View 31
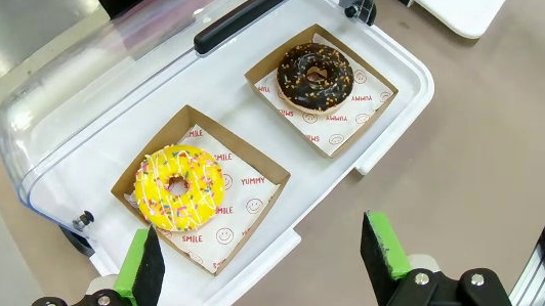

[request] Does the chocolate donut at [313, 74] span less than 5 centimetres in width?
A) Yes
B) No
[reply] B
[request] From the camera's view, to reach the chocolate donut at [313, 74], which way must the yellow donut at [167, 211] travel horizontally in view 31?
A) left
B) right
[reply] B
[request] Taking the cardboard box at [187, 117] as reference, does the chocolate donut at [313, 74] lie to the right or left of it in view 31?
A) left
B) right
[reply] B
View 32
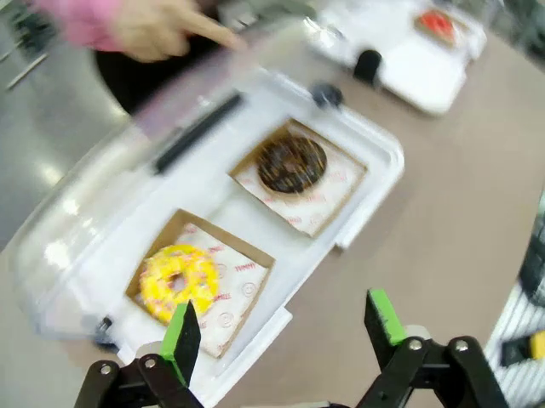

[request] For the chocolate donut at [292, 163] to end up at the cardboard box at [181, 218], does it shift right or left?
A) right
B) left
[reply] B
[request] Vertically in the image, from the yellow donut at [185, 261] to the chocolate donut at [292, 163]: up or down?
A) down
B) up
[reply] B
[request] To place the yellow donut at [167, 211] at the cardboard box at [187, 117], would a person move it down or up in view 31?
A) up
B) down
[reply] A
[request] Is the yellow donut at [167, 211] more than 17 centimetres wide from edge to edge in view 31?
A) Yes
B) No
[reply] B
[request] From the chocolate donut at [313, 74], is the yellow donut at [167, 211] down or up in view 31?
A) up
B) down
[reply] B
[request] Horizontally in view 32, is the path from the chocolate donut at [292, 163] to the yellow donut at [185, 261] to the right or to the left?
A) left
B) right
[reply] A
